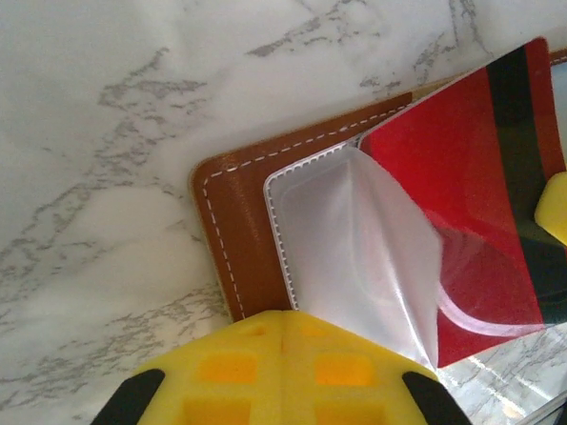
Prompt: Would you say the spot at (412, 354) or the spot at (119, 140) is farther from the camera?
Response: The spot at (412, 354).

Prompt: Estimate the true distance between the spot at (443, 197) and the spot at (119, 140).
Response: 77 mm.

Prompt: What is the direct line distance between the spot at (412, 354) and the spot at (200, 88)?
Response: 100 mm.

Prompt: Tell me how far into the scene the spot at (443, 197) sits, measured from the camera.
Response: 96 mm.

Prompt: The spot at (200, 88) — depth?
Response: 66 mm.

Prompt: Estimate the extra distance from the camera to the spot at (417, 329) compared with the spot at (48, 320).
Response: 46 mm.

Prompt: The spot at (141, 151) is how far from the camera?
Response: 65 mm.

